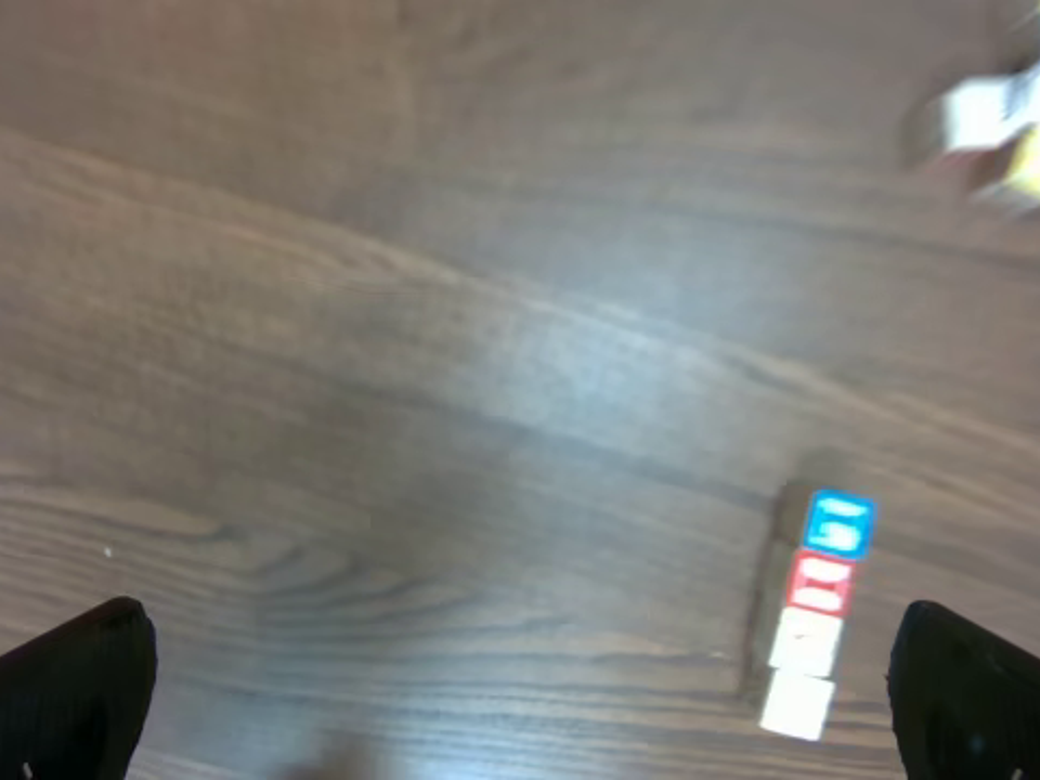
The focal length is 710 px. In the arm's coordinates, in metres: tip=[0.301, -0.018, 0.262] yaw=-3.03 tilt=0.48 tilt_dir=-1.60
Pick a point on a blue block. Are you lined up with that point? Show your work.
Blue block: at (839, 531)
Going straight down, the gripper lands at: (469, 464)
Offset right in the image ≈ 0.183 m
Offset up in the image ≈ -0.030 m
Image right, in the arm's axes = (cos(yaw), sin(yaw)) = (cos(-3.03), sin(-3.03)) = (-0.994, -0.111)
Image up, in the arm's axes = (-sin(yaw), cos(yaw)) = (0.111, -0.994)
Move = offset right · image right + offset up · image up = 0.183 · (-0.994, -0.111) + (-0.030) · (0.111, -0.994) = (-0.185, 0.010) m
New position = tip + move = (0.301, -0.018) + (-0.185, 0.010) = (0.116, -0.008) m
Distance to move = √((-0.185)² + 0.010²) = 0.185 m
Lined up (within 0.02 m)? 0.185 ≥ 0.02, so no
